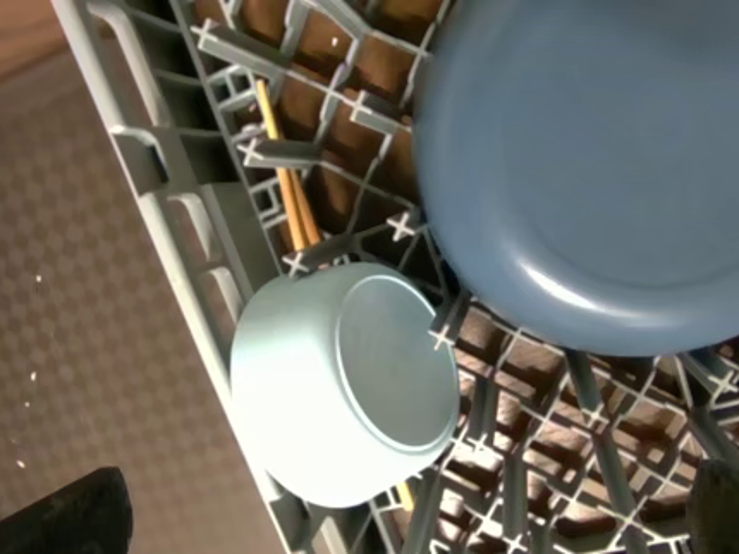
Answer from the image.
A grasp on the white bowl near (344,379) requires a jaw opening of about 4.1 inches.
